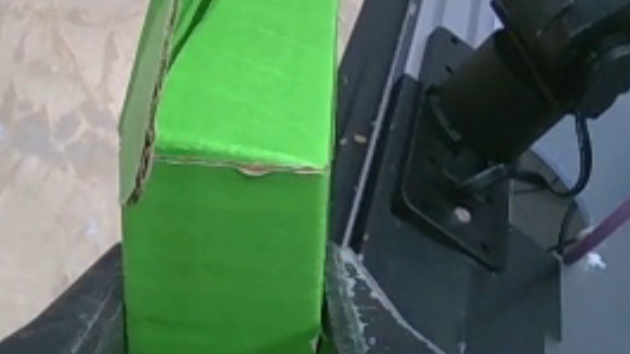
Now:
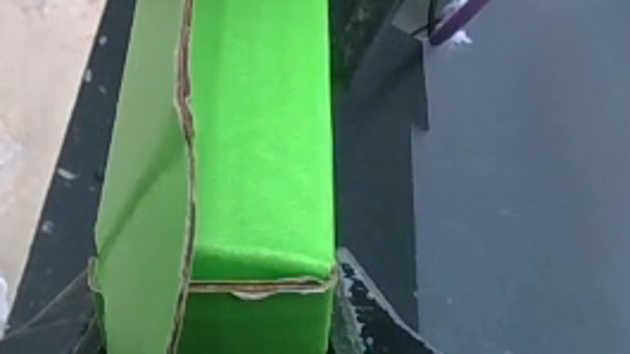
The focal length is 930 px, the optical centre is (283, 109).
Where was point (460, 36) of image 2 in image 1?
[593, 259]
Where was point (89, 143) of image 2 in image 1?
hidden
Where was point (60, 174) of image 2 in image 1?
hidden
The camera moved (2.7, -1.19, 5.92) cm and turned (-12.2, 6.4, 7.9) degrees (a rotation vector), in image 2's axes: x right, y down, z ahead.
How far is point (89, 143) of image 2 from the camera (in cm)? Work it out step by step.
Same point in image 1: hidden, so can't triangulate
Estimated depth ≈ 33.6 cm
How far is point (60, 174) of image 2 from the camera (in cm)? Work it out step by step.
Same point in image 1: hidden, so can't triangulate
Estimated depth ≈ 32.1 cm
